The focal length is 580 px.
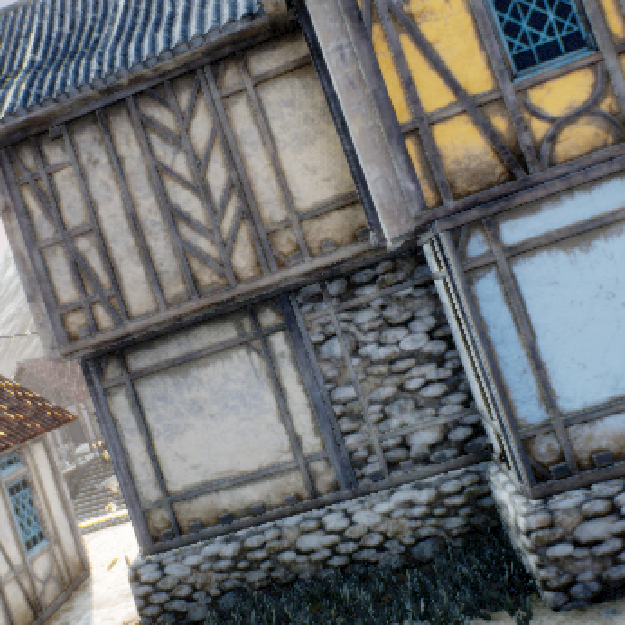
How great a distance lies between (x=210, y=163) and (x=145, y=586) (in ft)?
18.9

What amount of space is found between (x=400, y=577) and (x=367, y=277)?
3831mm

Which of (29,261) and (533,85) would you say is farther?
(29,261)

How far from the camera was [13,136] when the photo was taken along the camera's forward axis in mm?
7331

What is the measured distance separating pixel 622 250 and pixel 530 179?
113 cm

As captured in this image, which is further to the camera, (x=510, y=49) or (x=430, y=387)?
(x=430, y=387)

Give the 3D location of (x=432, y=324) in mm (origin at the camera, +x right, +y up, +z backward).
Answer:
(1527, -146, -7657)

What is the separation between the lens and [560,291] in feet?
19.8

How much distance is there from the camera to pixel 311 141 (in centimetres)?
712

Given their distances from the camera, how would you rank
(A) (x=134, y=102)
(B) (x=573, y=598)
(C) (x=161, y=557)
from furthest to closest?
(C) (x=161, y=557) > (A) (x=134, y=102) > (B) (x=573, y=598)

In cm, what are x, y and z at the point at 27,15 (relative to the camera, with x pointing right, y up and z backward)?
(-471, 491, -916)

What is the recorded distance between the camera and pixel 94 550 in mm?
12674

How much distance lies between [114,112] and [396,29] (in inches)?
143

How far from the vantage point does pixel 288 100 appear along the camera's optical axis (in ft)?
23.4

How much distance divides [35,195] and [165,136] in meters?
1.94

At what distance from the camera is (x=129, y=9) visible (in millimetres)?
8266

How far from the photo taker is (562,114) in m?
6.06

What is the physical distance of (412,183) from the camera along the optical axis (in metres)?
6.13

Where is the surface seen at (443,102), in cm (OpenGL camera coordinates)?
(134, 220, -613)

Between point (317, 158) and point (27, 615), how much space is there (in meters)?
8.49

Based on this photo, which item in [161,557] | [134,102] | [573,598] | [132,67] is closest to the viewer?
[573,598]

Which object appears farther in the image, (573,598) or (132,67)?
(132,67)

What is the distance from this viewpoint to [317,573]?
7.63 m
